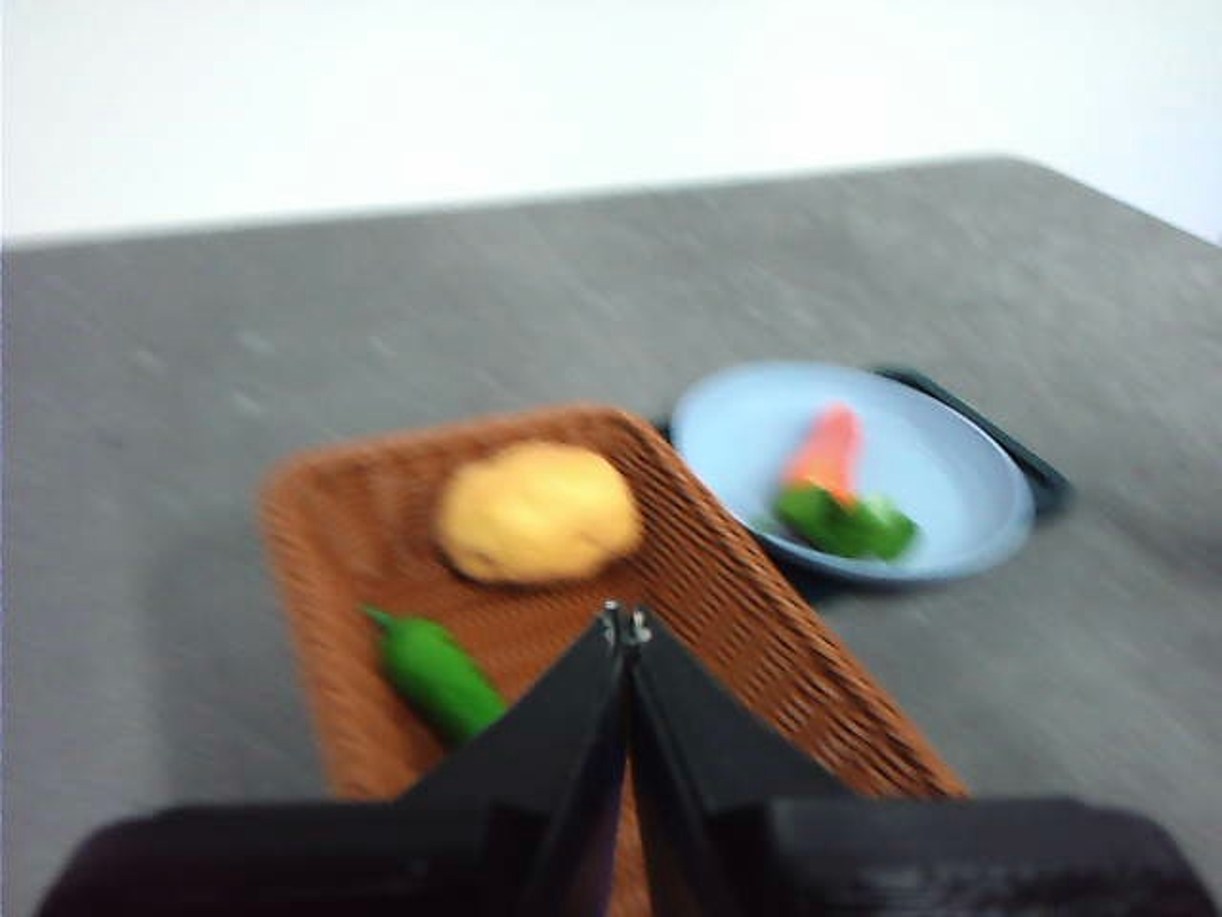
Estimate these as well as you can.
To be at the yellow-brown potato at (541, 511), must the plate at (745, 419) go farther from the camera or closer to it?
Closer
Someone wants to drag the wicker basket at (346, 507) to the plate at (745, 419). Do they drag it right or left in the picture?
Right
In this wrist-camera shot, is the plate at (745, 419) to the right or the left of the yellow-brown potato at (541, 511)?
Right
